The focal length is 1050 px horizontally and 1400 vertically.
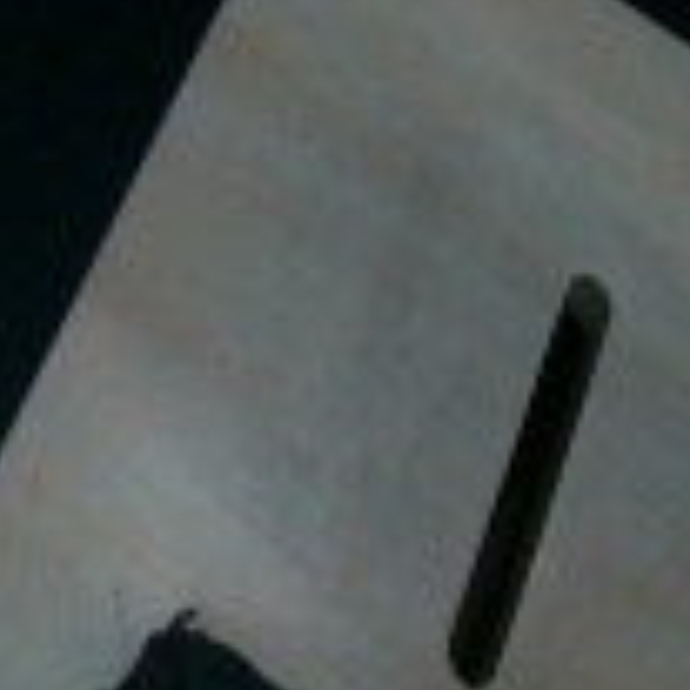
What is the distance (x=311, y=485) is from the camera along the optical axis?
15.7 cm

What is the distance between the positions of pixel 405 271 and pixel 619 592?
0.049 m

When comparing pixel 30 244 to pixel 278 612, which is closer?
pixel 278 612

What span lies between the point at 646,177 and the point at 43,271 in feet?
0.472

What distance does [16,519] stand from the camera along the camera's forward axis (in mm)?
143

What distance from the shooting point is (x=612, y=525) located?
16.7 centimetres

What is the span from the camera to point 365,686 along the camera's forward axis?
15.0cm

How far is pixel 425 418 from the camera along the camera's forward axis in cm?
16.5

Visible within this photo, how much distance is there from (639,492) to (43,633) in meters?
0.092

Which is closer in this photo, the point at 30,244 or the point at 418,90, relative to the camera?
the point at 418,90

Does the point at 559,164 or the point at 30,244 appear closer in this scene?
the point at 559,164

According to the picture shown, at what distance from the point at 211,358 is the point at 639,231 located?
0.240 ft

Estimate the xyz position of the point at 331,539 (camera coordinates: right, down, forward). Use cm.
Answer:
(-0.2, 2.1, 15.5)

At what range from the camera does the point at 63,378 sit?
15.1cm

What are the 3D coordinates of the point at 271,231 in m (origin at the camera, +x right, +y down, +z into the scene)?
(-0.012, -0.013, 0.167)

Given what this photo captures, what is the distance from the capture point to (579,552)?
16.5 cm

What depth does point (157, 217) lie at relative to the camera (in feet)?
0.535

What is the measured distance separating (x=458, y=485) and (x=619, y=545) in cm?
2.6

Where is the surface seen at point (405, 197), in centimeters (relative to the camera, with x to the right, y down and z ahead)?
(0.9, -1.7, 17.5)

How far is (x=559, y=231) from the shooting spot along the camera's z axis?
0.181 meters
